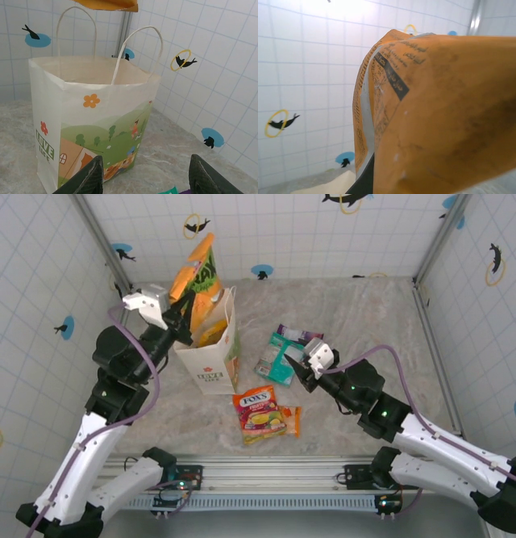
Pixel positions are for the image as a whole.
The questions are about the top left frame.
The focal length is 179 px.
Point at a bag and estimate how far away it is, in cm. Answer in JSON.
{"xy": [91, 121], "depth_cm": 28.8}
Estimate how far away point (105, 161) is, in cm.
35.9
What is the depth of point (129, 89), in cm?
30.0
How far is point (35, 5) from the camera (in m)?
0.57
